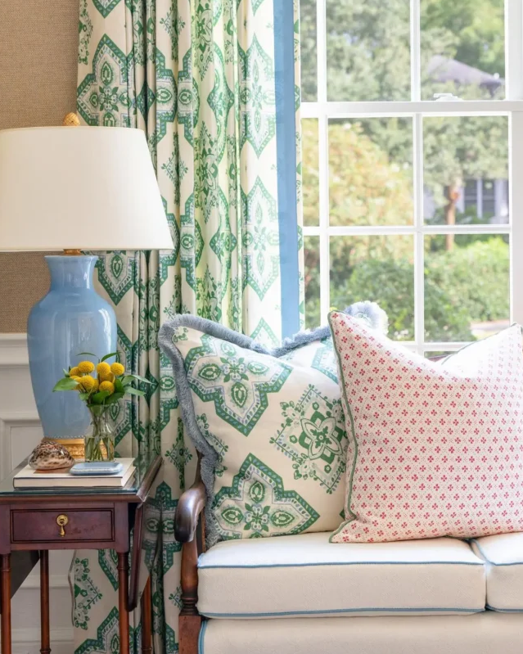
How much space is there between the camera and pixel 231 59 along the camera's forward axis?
2550mm

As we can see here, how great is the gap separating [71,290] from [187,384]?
37cm

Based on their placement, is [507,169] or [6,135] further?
[507,169]

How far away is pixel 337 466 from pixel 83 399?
0.65m

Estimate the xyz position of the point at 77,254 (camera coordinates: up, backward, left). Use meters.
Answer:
(0.18, -2.26, 0.46)

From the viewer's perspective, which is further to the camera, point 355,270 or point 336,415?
point 355,270

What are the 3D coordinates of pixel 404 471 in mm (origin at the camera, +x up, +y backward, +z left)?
(-337, -2110, -335)

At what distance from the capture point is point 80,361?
7.23 ft

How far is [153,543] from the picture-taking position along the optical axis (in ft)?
8.24

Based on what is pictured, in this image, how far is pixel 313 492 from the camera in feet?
7.27

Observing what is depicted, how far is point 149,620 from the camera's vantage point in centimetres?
245

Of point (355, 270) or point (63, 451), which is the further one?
point (355, 270)

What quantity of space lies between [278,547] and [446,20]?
177cm

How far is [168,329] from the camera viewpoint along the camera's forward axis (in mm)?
2322

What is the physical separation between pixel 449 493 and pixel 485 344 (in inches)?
18.4

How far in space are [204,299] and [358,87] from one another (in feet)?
2.94

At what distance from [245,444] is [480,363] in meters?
0.62

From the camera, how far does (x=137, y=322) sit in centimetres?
253

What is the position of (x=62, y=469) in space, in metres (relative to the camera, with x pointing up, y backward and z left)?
(-0.34, -2.13, 0.47)

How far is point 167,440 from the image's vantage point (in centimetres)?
253

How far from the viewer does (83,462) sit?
6.97 ft
